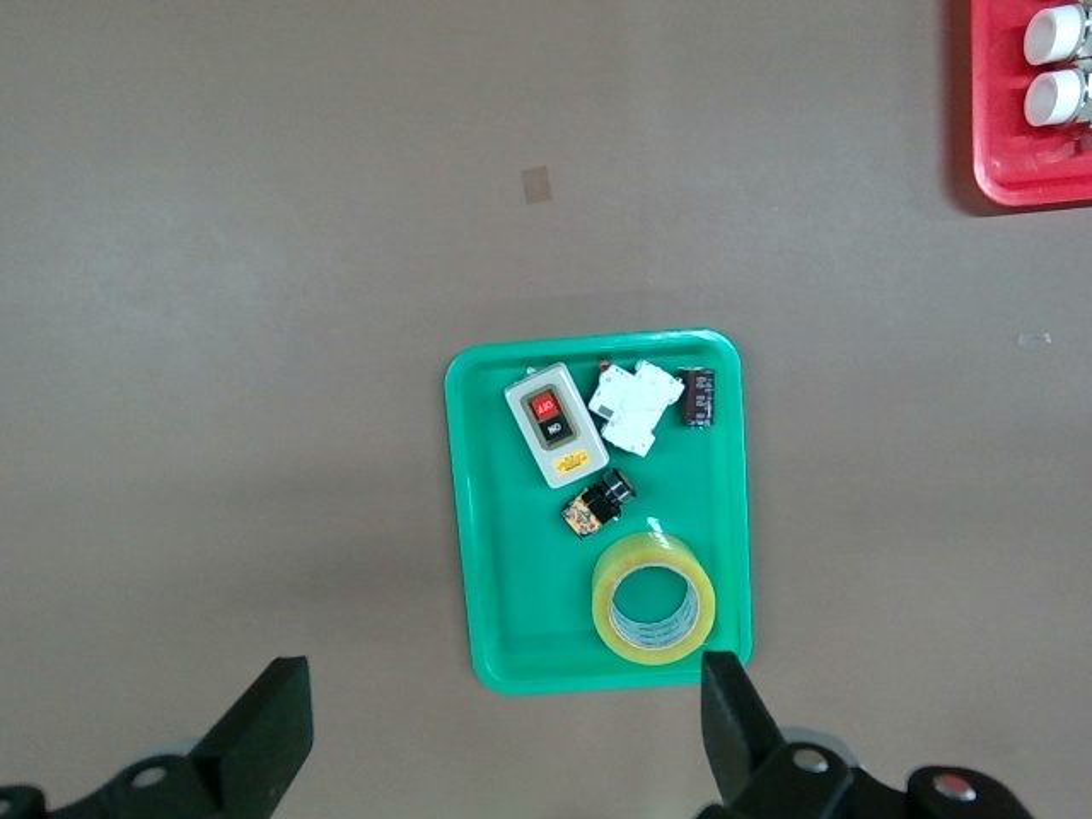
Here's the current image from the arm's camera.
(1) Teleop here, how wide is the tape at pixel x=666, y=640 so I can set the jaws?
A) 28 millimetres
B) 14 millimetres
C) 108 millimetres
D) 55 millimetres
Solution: C
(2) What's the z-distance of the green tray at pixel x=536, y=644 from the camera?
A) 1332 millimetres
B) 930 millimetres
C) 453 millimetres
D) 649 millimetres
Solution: D
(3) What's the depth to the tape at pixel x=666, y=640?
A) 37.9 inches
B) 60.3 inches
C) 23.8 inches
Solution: C
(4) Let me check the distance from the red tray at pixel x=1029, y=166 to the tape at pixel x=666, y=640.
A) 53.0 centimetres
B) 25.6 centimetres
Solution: A
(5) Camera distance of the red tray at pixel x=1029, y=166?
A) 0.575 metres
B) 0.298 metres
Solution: A
